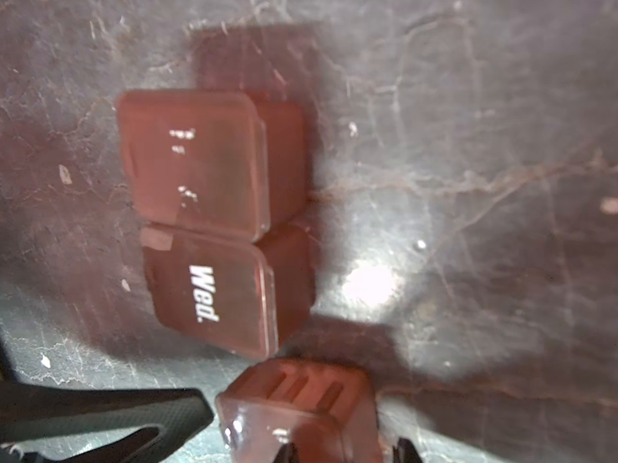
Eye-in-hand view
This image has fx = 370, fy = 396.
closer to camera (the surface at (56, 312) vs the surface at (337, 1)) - the surface at (337, 1)
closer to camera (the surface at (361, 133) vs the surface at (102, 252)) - the surface at (361, 133)
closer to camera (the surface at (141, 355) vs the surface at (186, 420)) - the surface at (186, 420)
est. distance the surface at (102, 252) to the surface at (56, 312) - 2.4 inches
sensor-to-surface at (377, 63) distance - 3.1 inches
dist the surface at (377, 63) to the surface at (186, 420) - 4.3 inches
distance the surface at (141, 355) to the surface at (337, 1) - 5.7 inches
